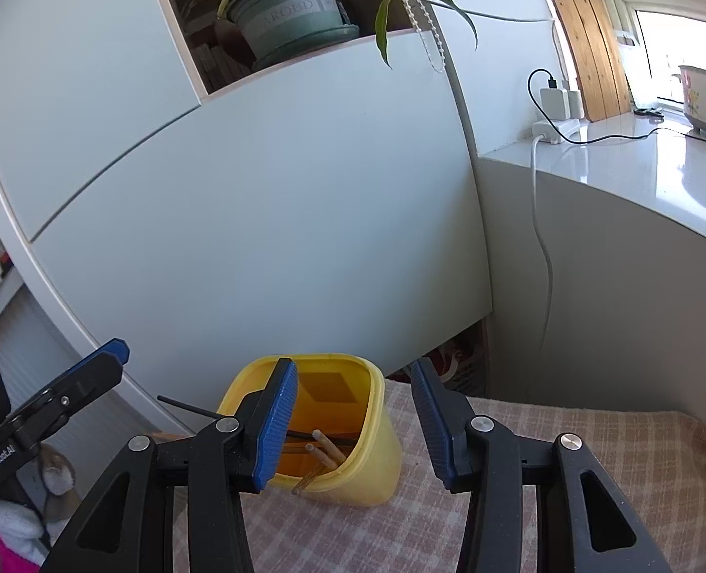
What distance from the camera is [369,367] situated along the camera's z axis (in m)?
0.230

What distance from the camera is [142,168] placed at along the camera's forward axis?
27.3cm

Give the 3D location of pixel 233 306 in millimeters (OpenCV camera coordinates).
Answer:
(-160, 26, 392)

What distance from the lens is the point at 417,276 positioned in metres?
0.473

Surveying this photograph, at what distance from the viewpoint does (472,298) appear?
54.2 cm

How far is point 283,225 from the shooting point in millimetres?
367

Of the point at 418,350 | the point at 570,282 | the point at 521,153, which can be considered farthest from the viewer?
the point at 418,350

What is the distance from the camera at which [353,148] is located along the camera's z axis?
0.350m

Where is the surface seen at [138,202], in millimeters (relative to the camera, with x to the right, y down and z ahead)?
(-251, -98, 288)

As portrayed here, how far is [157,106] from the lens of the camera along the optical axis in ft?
0.813

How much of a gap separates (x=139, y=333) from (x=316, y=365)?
283 millimetres

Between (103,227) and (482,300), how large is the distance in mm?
622

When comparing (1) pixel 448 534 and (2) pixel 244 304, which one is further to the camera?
(2) pixel 244 304

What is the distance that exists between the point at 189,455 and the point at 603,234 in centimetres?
37.6

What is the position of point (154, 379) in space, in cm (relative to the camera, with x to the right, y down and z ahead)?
(-31.2, 14.7, 39.8)

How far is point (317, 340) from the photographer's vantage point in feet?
1.522

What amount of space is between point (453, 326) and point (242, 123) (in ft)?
1.589

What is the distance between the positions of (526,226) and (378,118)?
245mm

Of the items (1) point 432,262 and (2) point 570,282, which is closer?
(2) point 570,282

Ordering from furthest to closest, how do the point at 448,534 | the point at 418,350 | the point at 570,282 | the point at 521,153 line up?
1. the point at 418,350
2. the point at 521,153
3. the point at 570,282
4. the point at 448,534

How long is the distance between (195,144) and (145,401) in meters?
0.401

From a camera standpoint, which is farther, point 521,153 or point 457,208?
point 457,208

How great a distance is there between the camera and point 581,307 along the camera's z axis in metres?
0.324
